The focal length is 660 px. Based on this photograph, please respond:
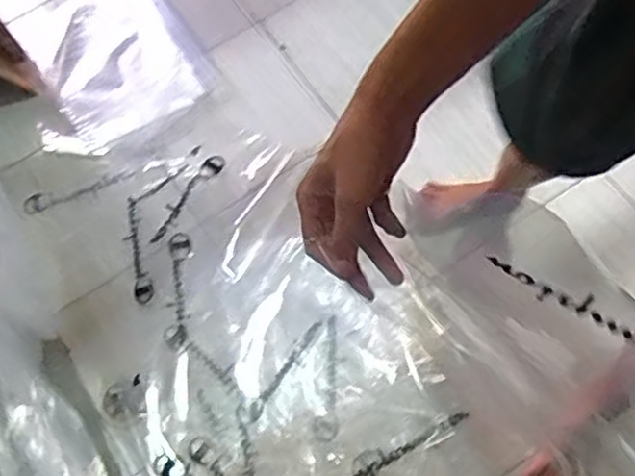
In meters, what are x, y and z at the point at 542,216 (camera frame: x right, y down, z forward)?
(0.446, -0.040, 1.314)

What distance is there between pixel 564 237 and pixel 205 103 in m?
0.852

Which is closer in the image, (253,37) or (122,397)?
(122,397)

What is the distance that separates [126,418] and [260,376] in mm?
278

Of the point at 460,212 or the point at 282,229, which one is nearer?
the point at 460,212

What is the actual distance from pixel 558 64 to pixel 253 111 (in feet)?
3.085

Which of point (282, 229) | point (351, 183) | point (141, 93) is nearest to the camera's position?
point (351, 183)

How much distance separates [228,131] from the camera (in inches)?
59.82

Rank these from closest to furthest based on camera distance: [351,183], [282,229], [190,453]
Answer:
[351,183] < [190,453] < [282,229]

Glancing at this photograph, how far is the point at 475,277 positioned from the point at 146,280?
681mm

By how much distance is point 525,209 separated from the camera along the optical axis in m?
1.322

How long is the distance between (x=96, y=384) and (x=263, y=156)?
59.7 cm

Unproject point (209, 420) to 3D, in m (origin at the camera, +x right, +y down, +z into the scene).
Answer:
(-0.212, 0.358, 1.263)

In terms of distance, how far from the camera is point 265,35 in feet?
5.297

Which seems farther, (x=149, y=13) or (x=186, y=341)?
(x=149, y=13)

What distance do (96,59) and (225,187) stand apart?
1.590ft

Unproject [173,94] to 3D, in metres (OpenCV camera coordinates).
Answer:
(-0.339, -0.334, 1.570)

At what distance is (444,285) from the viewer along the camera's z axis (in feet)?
4.289

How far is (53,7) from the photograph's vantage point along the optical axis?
1637 mm

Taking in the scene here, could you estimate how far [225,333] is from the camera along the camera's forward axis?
4.372 ft

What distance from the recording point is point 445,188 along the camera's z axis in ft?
4.431

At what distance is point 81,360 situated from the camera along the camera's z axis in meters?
1.269

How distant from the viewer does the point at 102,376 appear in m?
1.271
